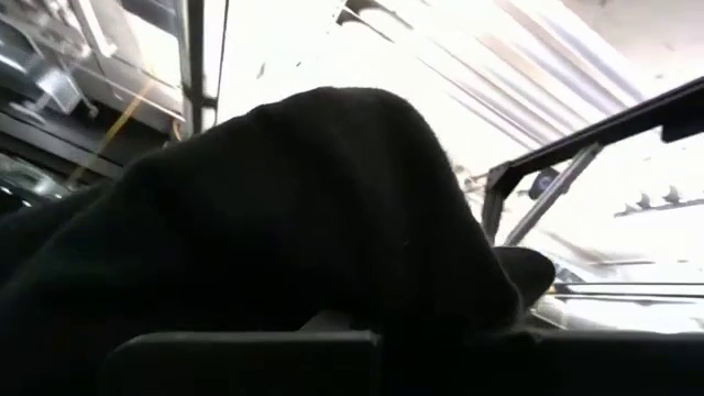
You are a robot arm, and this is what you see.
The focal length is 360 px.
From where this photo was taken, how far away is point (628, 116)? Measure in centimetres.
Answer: 53.2
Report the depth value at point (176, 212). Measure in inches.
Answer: 3.7
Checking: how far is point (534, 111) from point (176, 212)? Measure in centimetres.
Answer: 196.2
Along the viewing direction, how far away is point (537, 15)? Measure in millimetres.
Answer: 1310
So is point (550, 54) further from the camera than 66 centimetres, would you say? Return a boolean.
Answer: true
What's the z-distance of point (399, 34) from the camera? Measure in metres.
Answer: 1.586
